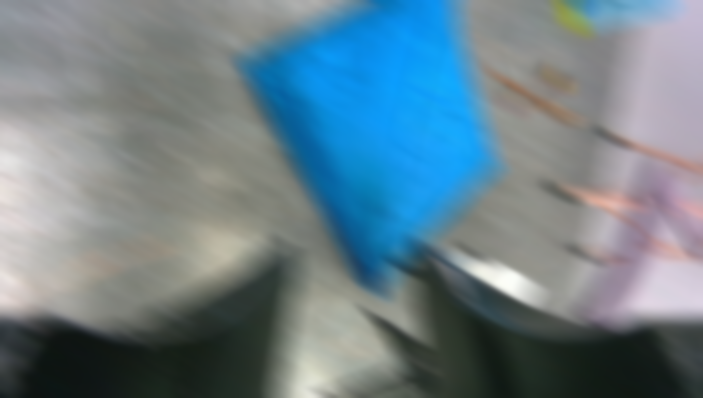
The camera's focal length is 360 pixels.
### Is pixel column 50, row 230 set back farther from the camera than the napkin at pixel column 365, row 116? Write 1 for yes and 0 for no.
0

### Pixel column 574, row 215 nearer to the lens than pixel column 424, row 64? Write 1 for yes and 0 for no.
0

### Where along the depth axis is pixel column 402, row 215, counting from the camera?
It's about 15.1 in away.

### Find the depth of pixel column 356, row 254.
13.5 in or so.

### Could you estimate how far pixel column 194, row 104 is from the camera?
Close to 9.7 in.

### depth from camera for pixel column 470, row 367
About 2.9 in from the camera.

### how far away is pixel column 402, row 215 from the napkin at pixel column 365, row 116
About 4.5 in, straight-line.

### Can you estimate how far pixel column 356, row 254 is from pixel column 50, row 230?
9.0 in or so.

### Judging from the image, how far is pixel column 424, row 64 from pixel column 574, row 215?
Straight line: 19.5 in.

